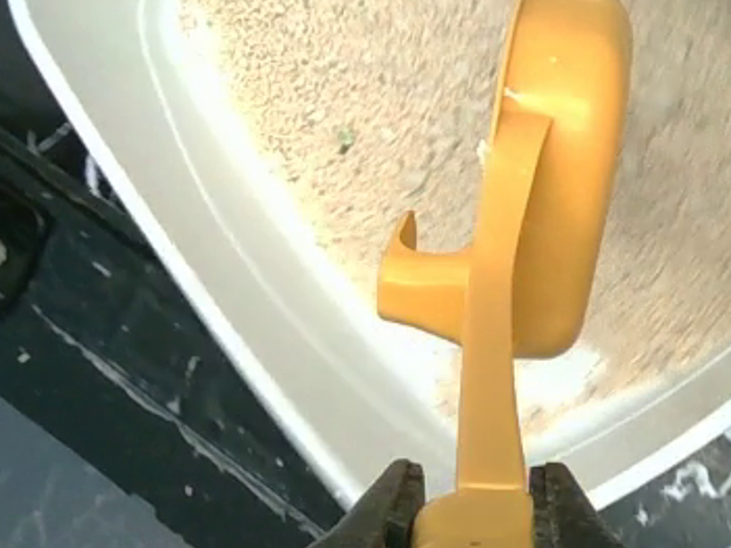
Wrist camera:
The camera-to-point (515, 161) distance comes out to 7.6 in.
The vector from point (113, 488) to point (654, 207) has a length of 13.1 in.
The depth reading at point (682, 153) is 14.7 in.
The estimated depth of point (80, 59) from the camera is 17.2 in.
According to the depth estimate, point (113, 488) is 20.5 in from the camera.
